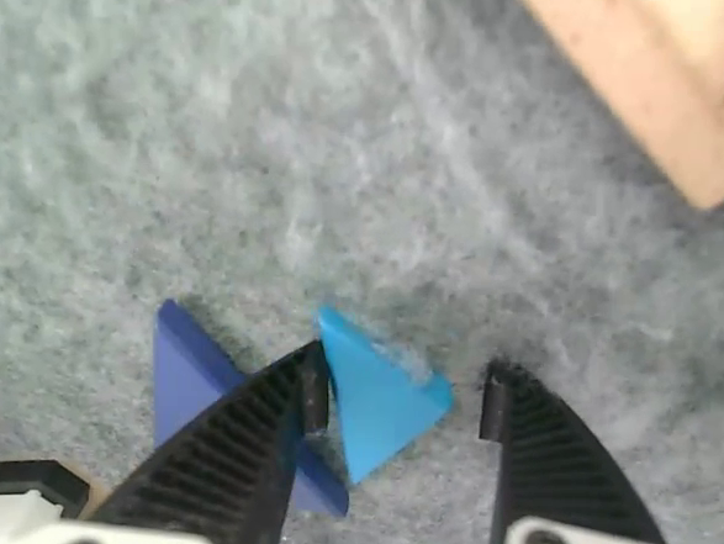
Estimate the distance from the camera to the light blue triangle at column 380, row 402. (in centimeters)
11.7
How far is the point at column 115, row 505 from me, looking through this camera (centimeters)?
7.8
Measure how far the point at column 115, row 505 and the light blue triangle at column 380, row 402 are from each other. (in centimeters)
5.5
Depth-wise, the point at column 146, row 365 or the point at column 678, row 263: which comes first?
point at column 678, row 263
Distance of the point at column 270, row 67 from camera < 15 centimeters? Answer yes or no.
Yes.
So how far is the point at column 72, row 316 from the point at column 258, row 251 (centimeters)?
4.7
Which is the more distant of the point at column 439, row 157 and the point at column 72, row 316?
point at column 72, row 316
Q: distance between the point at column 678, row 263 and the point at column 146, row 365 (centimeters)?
11.0
